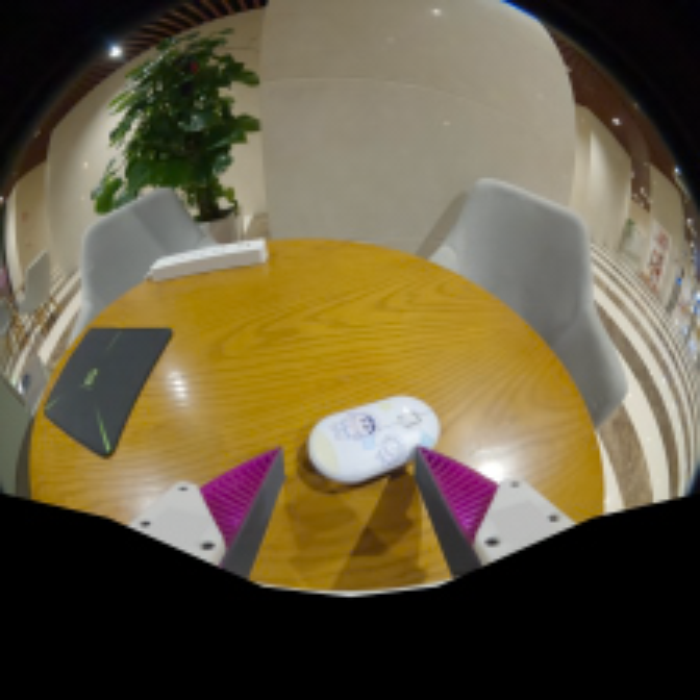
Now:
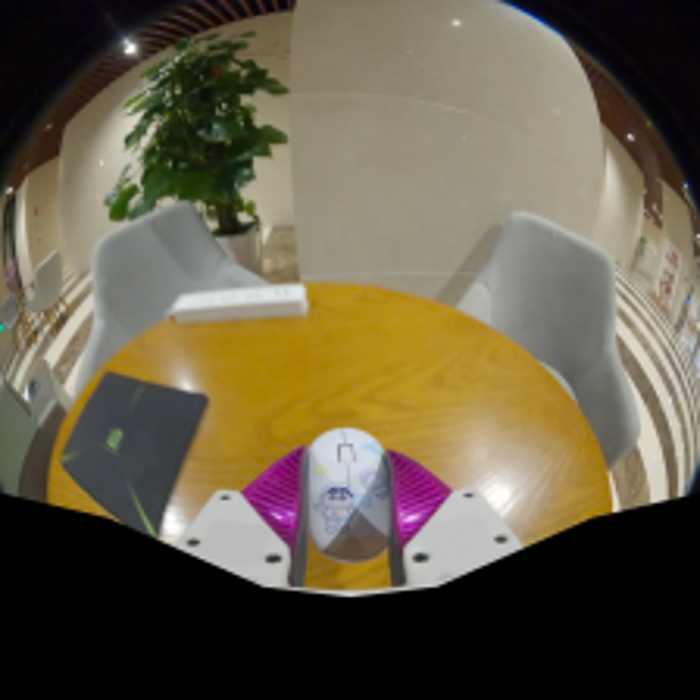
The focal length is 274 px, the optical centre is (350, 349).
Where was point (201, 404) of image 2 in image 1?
[167, 337]
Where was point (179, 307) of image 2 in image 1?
[155, 267]
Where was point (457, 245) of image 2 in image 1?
[425, 213]
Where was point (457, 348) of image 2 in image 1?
[404, 281]
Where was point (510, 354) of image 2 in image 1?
[460, 287]
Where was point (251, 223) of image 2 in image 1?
[230, 208]
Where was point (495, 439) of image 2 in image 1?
[438, 353]
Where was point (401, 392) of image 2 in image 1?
[344, 314]
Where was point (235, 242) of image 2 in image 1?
[216, 226]
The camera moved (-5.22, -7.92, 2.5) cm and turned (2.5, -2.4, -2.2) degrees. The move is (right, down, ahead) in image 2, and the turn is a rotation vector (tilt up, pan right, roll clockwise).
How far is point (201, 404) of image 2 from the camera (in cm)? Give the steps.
Match in image 1: (167, 337)
Lens distortion: too large to triangulate
Depth by eye ≈ 29.0 cm
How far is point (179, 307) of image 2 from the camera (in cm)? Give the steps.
Match in image 1: (155, 267)
Lens distortion: too large to triangulate
Depth by eye ≈ 40.0 cm
